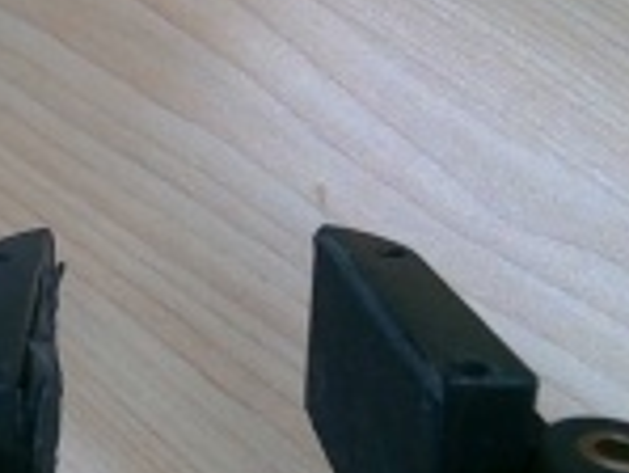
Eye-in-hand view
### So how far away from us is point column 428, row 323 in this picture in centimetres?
Approx. 8.5 cm.

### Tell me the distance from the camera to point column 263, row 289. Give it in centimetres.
Approx. 20.0 cm.

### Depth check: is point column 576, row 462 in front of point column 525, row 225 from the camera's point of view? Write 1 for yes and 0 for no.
1

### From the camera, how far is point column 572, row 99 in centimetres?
Approx. 22.1 cm.

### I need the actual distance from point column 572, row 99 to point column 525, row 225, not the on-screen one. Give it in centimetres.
Approx. 3.2 cm.

